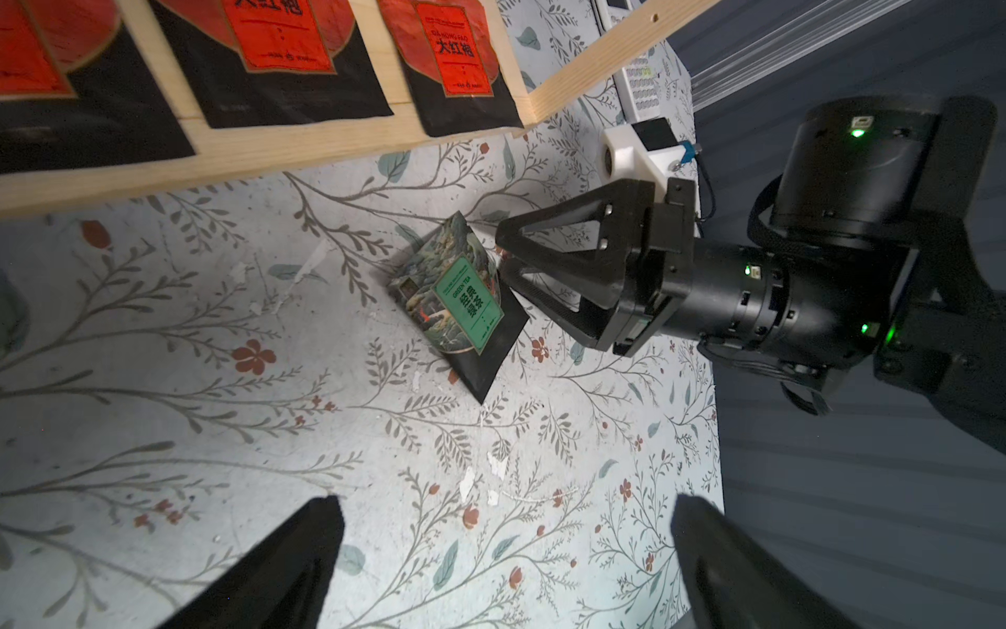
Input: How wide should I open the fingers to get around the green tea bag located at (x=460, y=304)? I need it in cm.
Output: 8.7 cm.
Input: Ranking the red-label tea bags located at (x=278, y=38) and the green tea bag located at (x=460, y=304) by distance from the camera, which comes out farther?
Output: The green tea bag.
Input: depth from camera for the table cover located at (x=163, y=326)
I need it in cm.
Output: 13.1 cm.
